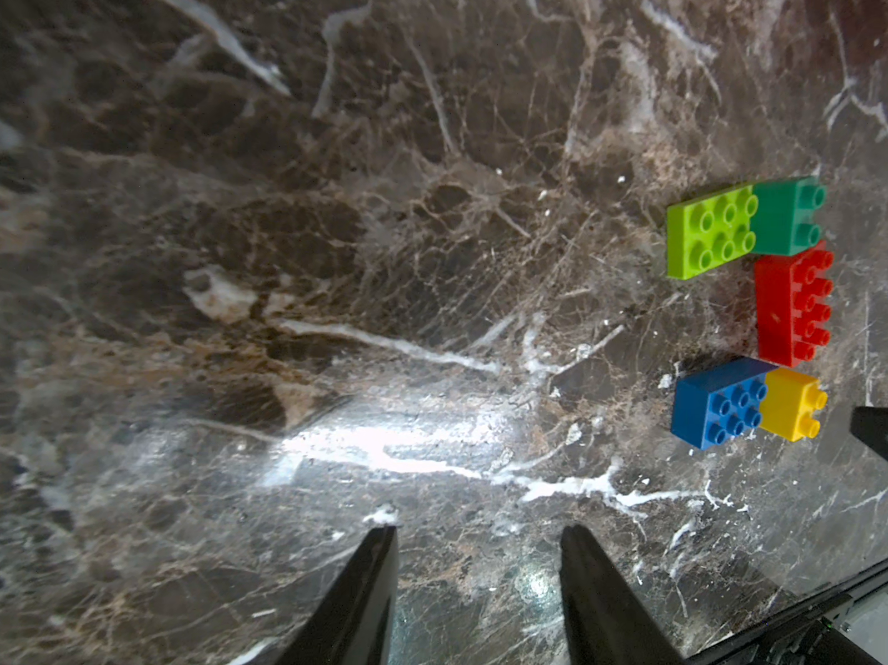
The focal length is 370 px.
Counting only the direction the gripper points, the blue brick near (717, 396) is ahead of the jaw tips by 9.8 centimeters.
The approach-axis offset between the TCP and the yellow brick near (795, 398) is 10.2 centimeters.
In the tool frame, the lime brick near (710, 234) is offset from the fingertips by 11.0 centimeters to the right, 4.8 centimeters up and 11.4 centimeters forward.
Measured against the claw, the yellow brick near (795, 398) lies right.
Relative to the end effector, the blue brick near (717, 396) falls on the right.
